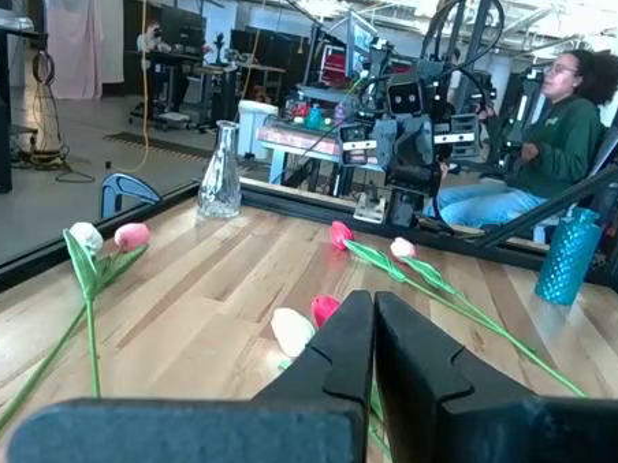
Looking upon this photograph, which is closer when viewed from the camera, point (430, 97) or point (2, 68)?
point (430, 97)

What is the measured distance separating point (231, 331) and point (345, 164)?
0.300 meters

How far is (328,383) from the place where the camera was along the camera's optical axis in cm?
6.1

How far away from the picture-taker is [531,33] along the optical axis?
12.573ft

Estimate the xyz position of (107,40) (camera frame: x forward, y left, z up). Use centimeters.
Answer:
(483.8, 213.7, 203.6)

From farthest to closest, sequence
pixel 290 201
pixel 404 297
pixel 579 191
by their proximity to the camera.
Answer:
pixel 290 201
pixel 579 191
pixel 404 297

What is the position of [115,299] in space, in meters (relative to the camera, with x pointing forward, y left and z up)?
(0.443, 0.188, -0.067)

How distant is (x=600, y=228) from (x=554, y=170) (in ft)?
5.085

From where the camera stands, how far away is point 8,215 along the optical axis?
2.780 m

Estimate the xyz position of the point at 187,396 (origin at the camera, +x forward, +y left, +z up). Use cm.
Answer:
(33.5, 9.0, -12.4)

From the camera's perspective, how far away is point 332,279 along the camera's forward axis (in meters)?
0.566

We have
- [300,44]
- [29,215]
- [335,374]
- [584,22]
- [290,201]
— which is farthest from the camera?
[300,44]

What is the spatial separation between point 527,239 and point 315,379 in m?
0.832

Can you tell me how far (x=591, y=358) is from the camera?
0.477m

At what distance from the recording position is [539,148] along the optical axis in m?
1.977

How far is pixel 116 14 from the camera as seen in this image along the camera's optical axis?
15.768 feet

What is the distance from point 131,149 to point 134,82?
1.192 m

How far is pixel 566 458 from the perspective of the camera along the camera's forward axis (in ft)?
0.114

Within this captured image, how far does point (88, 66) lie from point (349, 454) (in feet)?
18.337

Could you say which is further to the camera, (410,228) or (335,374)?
(410,228)

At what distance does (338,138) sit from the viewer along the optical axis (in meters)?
0.615

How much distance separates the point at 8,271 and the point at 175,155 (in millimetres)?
4459

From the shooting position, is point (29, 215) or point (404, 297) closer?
point (404, 297)
